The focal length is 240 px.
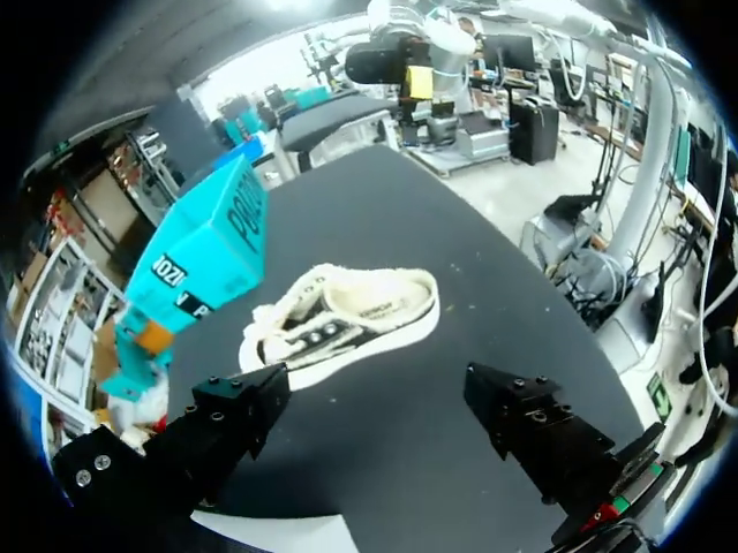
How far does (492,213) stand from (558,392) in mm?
1591

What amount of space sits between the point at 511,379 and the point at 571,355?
221 mm

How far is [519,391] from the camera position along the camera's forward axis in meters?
0.069

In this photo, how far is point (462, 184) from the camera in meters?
1.669

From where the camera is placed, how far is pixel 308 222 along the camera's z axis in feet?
1.594

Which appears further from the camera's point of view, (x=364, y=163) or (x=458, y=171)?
(x=458, y=171)

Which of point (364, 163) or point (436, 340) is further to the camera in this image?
point (364, 163)

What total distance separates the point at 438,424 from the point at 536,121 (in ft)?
7.473

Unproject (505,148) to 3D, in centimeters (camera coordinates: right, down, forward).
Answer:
(112.2, -123.2, 171.6)

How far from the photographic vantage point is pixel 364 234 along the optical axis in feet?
1.368

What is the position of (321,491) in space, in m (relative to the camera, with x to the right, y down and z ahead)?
(-0.065, 0.226, 0.190)

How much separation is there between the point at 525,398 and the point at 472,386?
3.7 cm

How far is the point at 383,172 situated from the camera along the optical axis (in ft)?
1.792

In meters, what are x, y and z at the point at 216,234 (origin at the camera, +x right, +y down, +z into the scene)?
(-0.248, -0.078, 0.303)

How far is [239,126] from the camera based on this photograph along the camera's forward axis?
4.311 feet

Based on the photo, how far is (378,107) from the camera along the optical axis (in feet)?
3.532

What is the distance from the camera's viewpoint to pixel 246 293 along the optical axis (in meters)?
0.406

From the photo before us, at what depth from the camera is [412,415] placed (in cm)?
22.9

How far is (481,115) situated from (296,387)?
7.284ft

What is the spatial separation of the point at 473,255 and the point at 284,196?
52.5cm

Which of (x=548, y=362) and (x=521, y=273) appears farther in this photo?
(x=521, y=273)

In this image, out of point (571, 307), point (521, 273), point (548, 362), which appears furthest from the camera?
point (521, 273)

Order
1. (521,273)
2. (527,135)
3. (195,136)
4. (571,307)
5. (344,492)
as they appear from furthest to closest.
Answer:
(527,135), (195,136), (521,273), (571,307), (344,492)
